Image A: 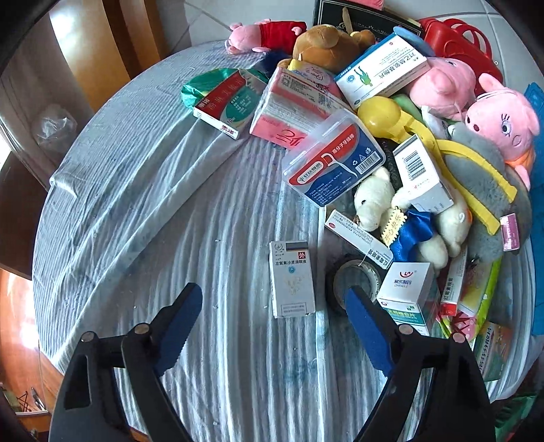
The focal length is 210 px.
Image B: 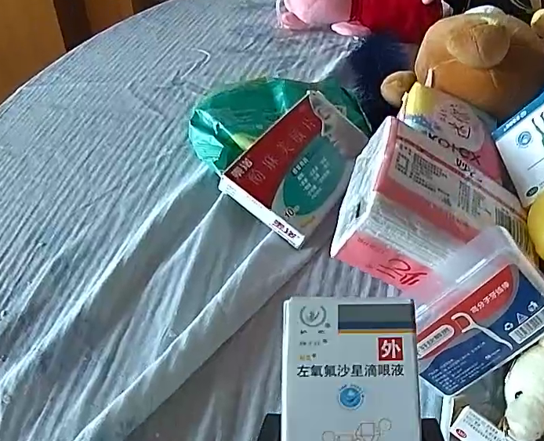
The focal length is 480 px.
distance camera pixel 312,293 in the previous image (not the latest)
159 mm, roughly.
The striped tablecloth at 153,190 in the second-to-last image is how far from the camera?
The depth is 221 mm.
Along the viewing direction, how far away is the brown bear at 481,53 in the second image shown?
Looks like 293 mm.
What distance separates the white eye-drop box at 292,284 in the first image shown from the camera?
163 mm or so.
